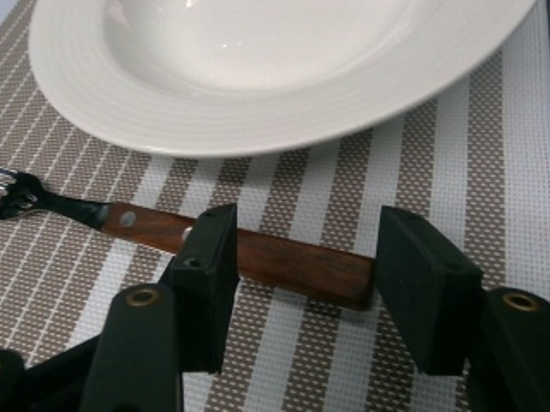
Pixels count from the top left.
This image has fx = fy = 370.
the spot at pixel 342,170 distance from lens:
14.1 centimetres
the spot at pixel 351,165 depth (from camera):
14.1 centimetres
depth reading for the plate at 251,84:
16.1 centimetres
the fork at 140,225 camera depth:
13.1 centimetres
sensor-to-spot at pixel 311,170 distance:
14.3 centimetres
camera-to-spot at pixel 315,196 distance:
13.8 centimetres
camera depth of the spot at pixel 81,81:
14.3 centimetres
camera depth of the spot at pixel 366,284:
9.5 centimetres
